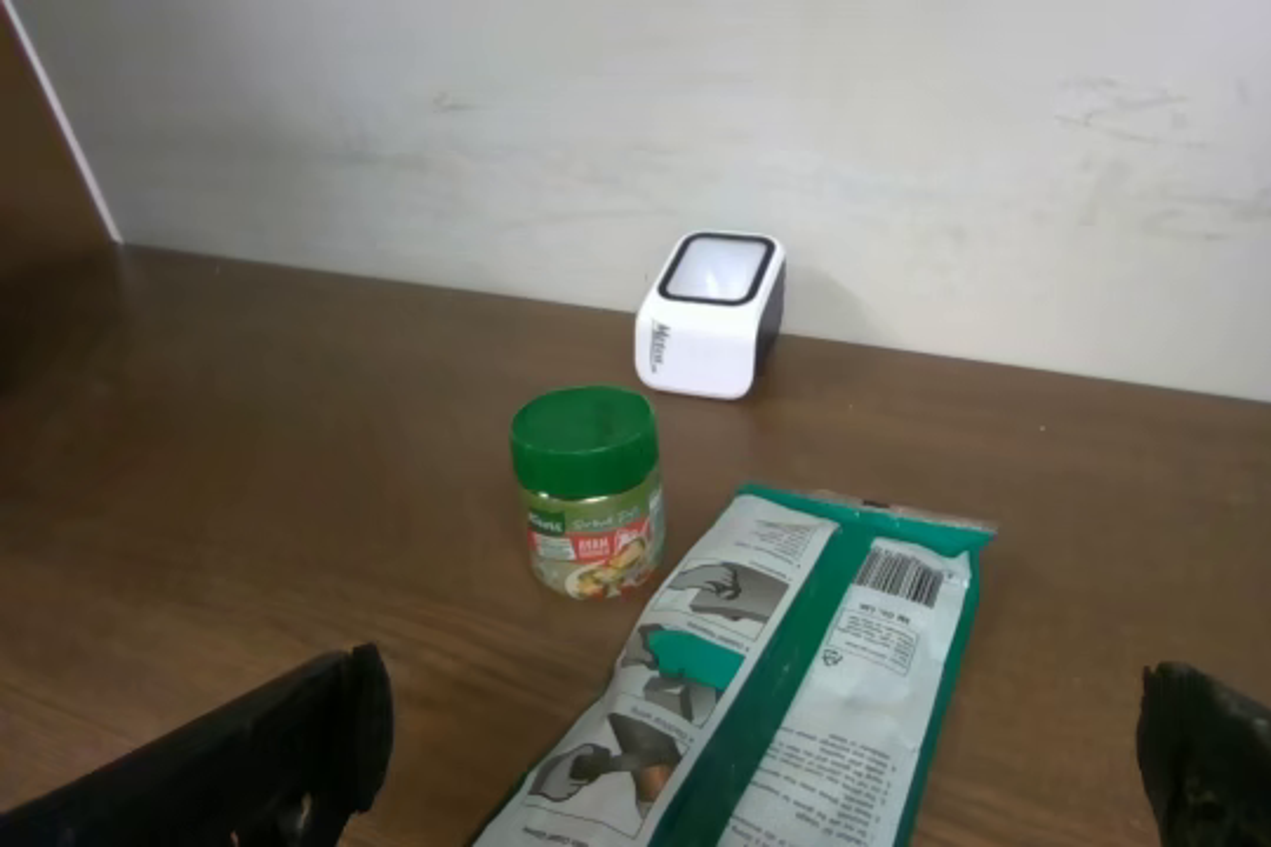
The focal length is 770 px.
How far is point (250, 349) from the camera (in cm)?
63.7
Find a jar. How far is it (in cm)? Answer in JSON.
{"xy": [582, 431], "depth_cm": 33.8}
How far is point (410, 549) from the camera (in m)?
0.401
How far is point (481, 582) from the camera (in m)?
0.378
